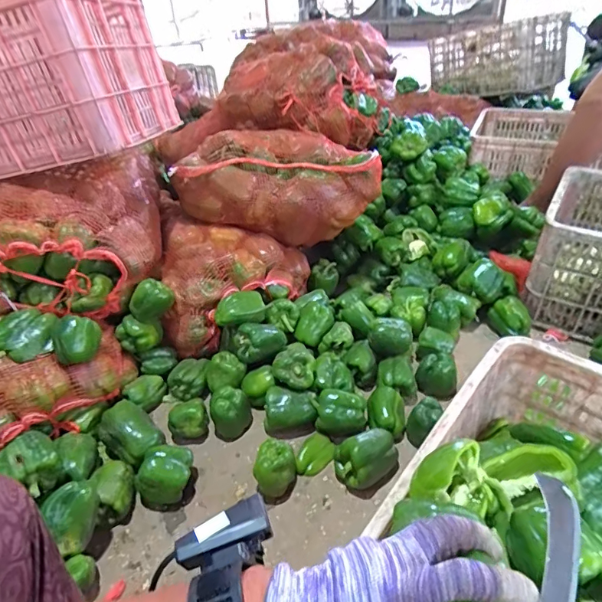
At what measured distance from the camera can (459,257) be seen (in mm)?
1169

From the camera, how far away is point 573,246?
0.978m

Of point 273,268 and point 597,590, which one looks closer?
point 597,590

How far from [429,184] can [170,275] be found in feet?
2.736

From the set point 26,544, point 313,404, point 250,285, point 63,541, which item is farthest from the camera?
point 250,285

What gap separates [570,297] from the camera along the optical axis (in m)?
1.042

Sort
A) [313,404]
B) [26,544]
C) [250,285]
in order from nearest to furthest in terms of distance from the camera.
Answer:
1. [26,544]
2. [313,404]
3. [250,285]

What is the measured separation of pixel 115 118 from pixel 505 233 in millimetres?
1020

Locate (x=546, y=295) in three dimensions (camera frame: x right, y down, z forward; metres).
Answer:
(0.589, -0.014, 1.065)

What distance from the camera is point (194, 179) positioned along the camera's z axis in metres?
1.015

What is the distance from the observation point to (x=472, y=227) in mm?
1273

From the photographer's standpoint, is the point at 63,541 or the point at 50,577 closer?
the point at 50,577

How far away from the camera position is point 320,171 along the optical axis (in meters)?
1.049

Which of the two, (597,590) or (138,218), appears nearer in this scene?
(597,590)

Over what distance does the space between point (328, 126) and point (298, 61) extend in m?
0.231

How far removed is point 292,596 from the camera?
0.278 meters

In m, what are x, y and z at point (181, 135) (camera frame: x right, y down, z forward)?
(-0.420, -0.578, 1.555)

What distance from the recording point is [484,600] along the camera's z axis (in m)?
0.248

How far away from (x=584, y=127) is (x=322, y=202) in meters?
0.743

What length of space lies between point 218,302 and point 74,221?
325 mm

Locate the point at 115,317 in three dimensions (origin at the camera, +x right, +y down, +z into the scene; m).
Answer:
(-0.409, 0.036, 0.978)

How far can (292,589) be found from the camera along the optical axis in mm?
283

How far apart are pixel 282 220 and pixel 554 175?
2.709 ft
